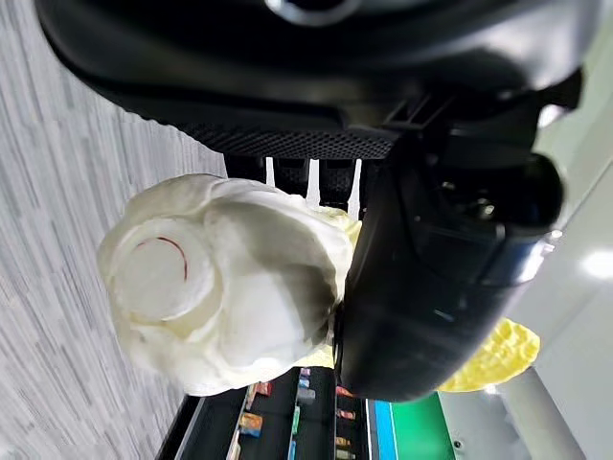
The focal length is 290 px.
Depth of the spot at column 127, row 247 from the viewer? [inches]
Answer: 3.6
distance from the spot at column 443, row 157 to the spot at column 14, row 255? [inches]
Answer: 48.3
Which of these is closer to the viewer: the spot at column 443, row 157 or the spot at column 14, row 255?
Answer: spot at column 443, row 157
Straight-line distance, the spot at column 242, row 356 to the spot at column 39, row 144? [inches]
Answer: 46.8
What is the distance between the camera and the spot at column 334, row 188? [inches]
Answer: 5.2
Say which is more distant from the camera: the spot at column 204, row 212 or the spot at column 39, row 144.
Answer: spot at column 39, row 144
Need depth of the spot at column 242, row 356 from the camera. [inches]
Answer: 3.3
